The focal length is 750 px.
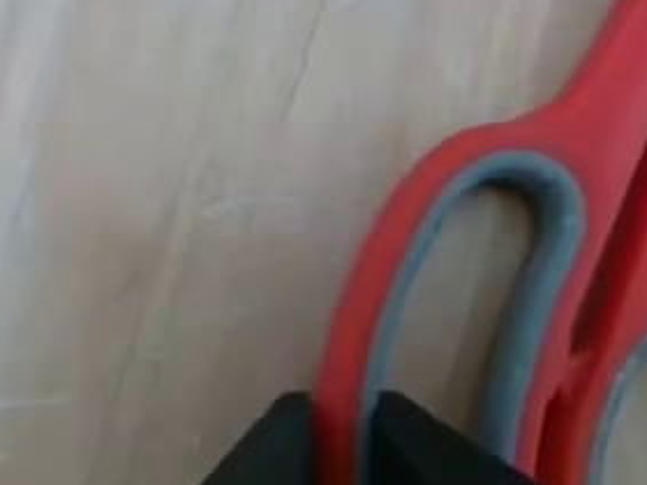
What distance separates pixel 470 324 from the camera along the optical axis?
110mm

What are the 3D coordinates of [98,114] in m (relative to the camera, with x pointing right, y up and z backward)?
(-0.031, 0.017, -0.100)

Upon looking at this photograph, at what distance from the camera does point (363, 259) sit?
103mm

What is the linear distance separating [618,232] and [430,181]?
0.102ft

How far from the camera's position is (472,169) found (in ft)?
0.345

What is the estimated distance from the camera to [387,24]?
10.9 centimetres

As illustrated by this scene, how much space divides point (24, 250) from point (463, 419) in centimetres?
6.6

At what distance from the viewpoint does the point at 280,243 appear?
0.104 meters

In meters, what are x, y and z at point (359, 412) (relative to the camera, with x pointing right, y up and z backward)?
(0.005, -0.023, -0.100)

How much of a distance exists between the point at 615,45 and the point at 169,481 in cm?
8.6

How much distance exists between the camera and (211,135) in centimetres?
10.3

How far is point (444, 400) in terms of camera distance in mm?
109

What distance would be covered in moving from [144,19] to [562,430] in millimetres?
82

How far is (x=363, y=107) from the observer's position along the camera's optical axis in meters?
0.107

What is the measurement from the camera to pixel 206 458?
101 millimetres

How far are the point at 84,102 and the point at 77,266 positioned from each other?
0.022m

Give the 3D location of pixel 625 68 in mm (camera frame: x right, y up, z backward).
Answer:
(41, 24, -109)
